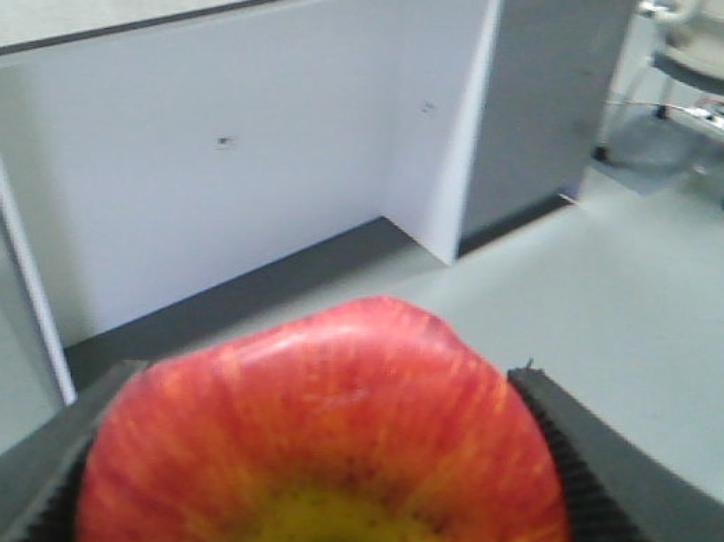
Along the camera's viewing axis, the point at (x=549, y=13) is 172.2 cm out.
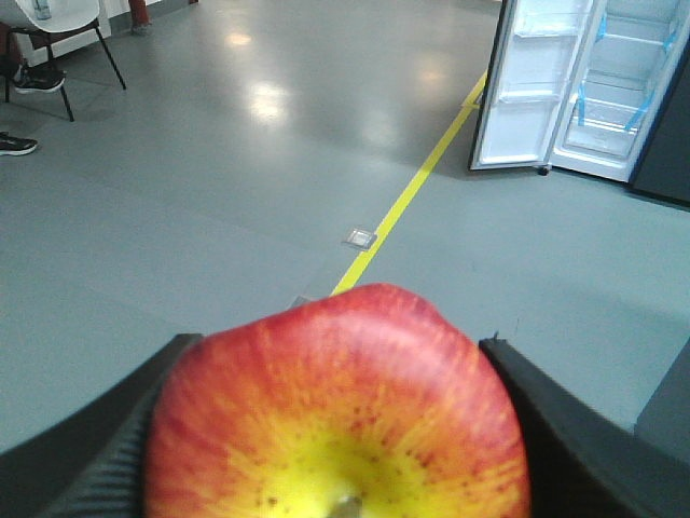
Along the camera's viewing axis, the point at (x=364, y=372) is 8.7 cm out.
